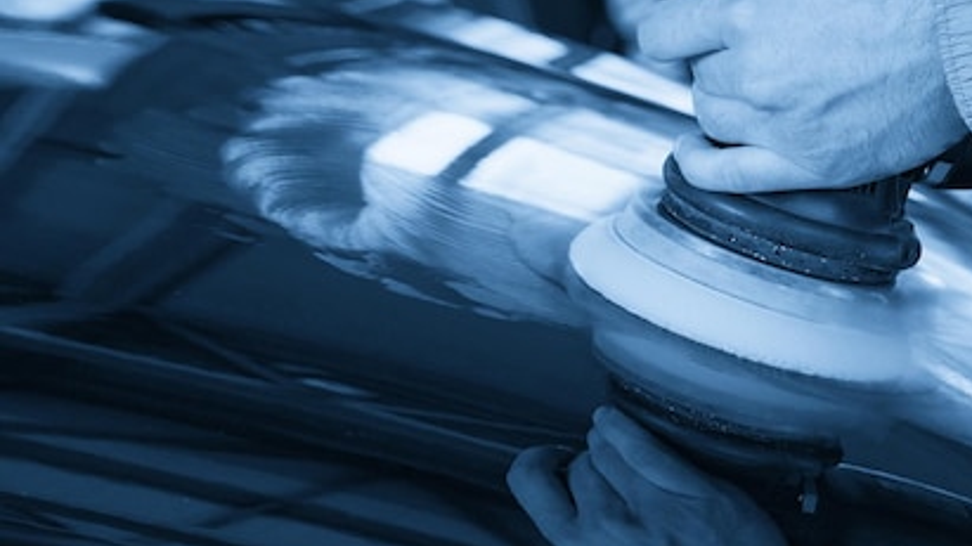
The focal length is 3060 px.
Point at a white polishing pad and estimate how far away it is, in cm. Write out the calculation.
Location: (743, 301)
Edge pixels: (573, 244), (909, 358)
Apparent size = √((909 - 573)² + (358 - 244)²) = 355 px
Physical size ≈ 14.5 cm
Distance from the camera = focal length · physical size / apparent size = 3060 · 14.5 / 355 = 125.0 cm
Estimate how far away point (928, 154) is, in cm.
128.7
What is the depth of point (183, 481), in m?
1.105
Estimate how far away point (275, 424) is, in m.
1.134
